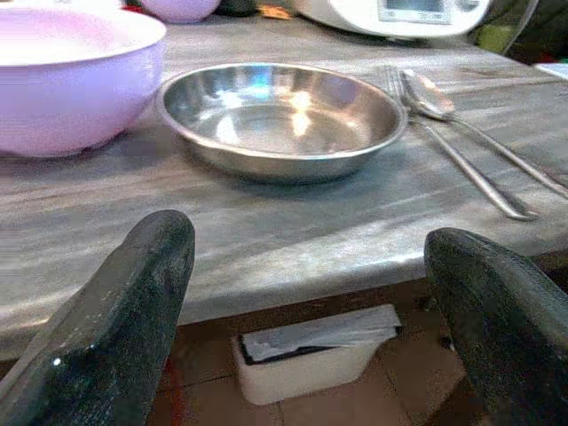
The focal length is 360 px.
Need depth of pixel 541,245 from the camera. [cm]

20

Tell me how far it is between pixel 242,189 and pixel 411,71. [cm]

30

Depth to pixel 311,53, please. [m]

0.43

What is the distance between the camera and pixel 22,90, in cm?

15

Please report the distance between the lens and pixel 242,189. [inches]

8

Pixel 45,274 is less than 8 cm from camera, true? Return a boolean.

False

